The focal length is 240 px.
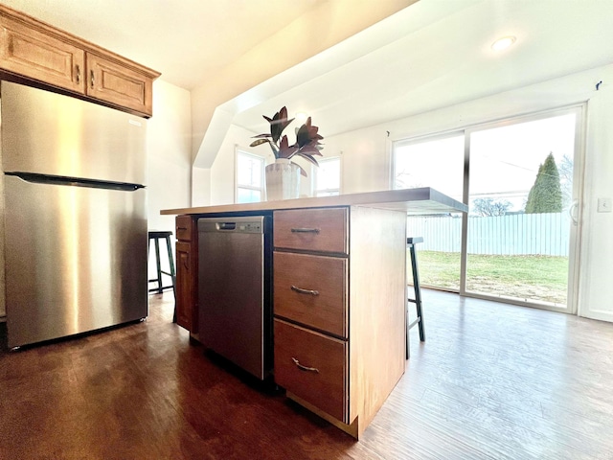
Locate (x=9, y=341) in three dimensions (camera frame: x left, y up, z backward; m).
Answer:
(1.87, -0.70, -1.52)

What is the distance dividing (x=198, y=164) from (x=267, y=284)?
8.94ft

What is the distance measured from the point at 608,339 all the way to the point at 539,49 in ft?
8.02

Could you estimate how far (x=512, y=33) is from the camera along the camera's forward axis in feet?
6.48

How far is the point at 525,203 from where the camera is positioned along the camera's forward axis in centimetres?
283

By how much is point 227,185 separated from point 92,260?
228 centimetres

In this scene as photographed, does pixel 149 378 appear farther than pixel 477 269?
No

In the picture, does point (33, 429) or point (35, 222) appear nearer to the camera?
point (33, 429)

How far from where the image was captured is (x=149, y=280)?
287cm

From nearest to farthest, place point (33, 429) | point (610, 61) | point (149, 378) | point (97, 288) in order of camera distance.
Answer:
point (33, 429) → point (149, 378) → point (97, 288) → point (610, 61)

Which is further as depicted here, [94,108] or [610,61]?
[610,61]

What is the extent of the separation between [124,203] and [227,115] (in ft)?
5.15

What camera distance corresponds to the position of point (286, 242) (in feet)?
3.32

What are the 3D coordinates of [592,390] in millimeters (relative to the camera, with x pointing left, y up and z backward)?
(-1412, -792, -1196)

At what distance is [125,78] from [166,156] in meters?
1.07

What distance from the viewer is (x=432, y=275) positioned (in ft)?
11.5

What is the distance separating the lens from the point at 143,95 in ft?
6.87

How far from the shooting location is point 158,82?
2.89 meters

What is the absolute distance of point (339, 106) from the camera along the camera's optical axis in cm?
337

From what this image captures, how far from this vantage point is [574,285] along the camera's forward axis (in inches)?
97.0

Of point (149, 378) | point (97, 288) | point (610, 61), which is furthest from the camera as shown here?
point (610, 61)

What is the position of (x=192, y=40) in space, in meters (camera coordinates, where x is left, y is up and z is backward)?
(1.05, 1.75, -2.24)

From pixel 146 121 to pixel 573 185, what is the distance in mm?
4184
